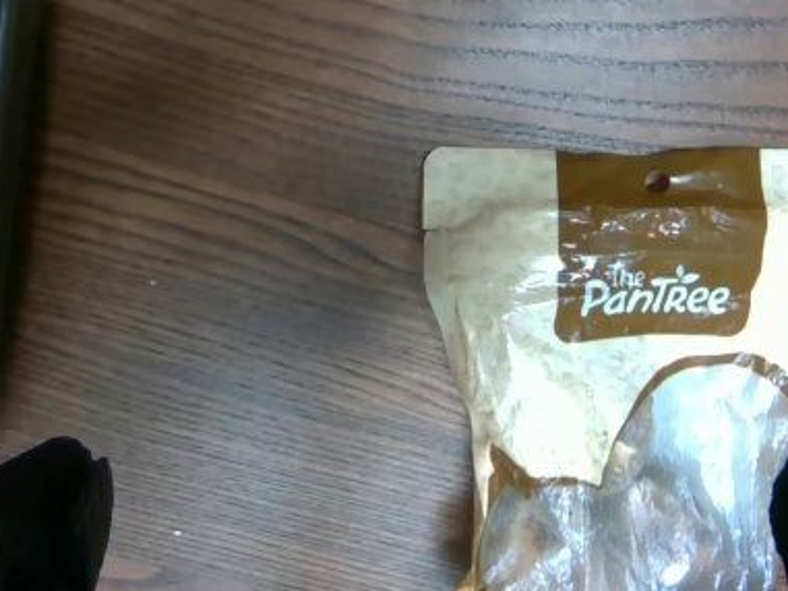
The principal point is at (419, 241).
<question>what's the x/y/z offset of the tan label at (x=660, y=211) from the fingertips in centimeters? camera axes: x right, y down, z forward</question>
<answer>(7.8, -4.3, 12.0)</answer>
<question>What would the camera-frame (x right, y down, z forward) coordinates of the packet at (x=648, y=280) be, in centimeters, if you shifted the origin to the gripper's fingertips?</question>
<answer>(7.5, -2.1, 12.2)</answer>
